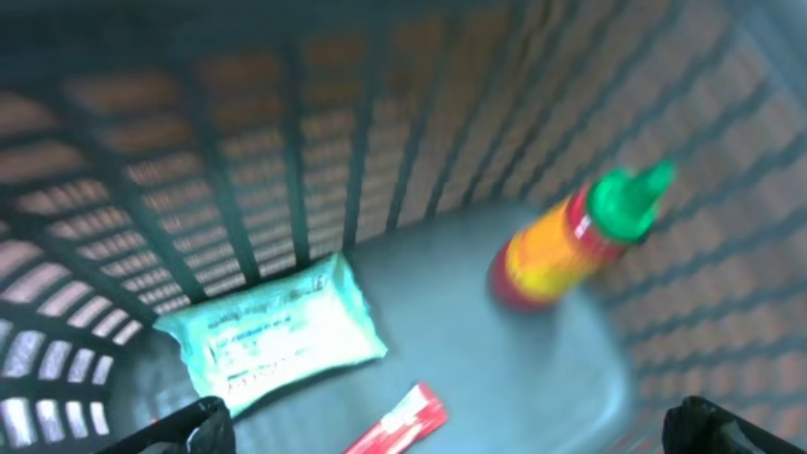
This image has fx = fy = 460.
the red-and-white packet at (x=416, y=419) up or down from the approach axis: down
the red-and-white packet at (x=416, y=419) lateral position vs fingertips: 28mm to the left
